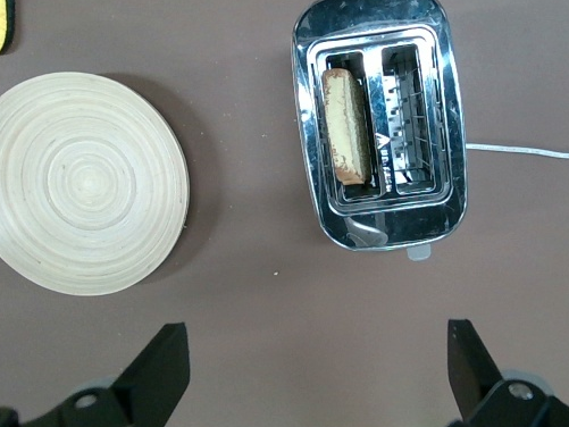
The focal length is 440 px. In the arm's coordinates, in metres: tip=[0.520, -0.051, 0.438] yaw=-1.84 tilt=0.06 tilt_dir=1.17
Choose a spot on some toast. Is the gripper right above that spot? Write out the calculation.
Toast: at (348, 126)
Spot straight below the gripper: (350, 200)
Offset right in the image ≈ 0.001 m
Offset up in the image ≈ 0.072 m
Image right, in the arm's axes = (cos(yaw), sin(yaw)) = (cos(-1.84), sin(-1.84)) = (-0.266, -0.964)
Image up, in the arm's axes = (-sin(yaw), cos(yaw)) = (0.964, -0.266)
Move = offset right × image right + offset up × image up = 0.001 × (-0.266, -0.964) + 0.072 × (0.964, -0.266) = (0.069, -0.020) m
Target = tip + move = (0.520, -0.051) + (0.069, -0.020) = (0.589, -0.071) m
Length of the move = √(0.069² + (-0.020)²) = 0.072 m
Lined up (within 0.02 m)? 0.072 ≥ 0.02, so no
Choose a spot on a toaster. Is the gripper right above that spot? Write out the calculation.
Toaster: at (374, 7)
Spot straight below the gripper: (350, 200)
Offset right in the image ≈ 0.025 m
Offset up in the image ≈ 0.180 m
Image right, in the arm's axes = (cos(yaw), sin(yaw)) = (cos(-1.84), sin(-1.84)) = (-0.266, -0.964)
Image up, in the arm's axes = (-sin(yaw), cos(yaw)) = (0.964, -0.266)
Move = offset right × image right + offset up × image up = 0.025 × (-0.266, -0.964) + 0.180 × (0.964, -0.266) = (0.167, -0.072) m
Target = tip + move = (0.520, -0.051) + (0.167, -0.072) = (0.687, -0.123) m
Length of the move = √(0.167² + (-0.072)²) = 0.182 m
Lined up (within 0.02 m)? 0.182 ≥ 0.02, so no
